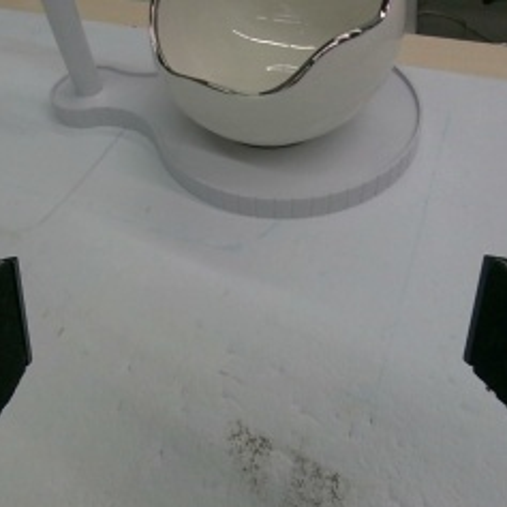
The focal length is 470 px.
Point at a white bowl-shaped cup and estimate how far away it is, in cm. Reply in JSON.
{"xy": [277, 65], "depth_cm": 30.0}
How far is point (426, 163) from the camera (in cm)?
27.7
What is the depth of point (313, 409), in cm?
19.9
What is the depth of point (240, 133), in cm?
24.8
